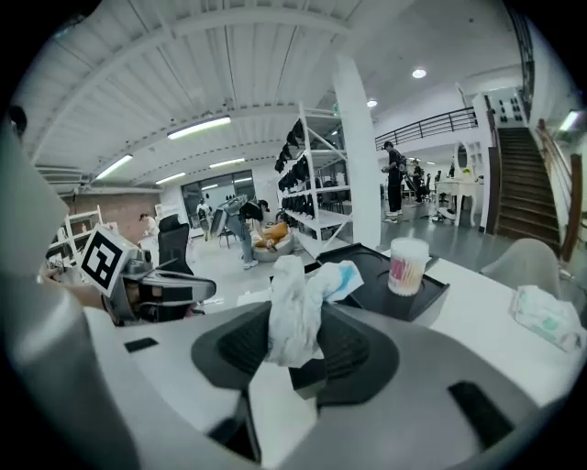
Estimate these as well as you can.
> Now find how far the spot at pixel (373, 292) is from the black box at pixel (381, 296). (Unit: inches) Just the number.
0.6
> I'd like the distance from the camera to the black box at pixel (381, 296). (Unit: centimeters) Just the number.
18.4
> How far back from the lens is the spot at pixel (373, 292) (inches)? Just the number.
7.8
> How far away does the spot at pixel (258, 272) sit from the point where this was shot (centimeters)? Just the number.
205.9
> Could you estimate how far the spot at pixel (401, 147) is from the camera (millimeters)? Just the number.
5079
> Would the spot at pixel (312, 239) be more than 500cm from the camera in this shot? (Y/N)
N
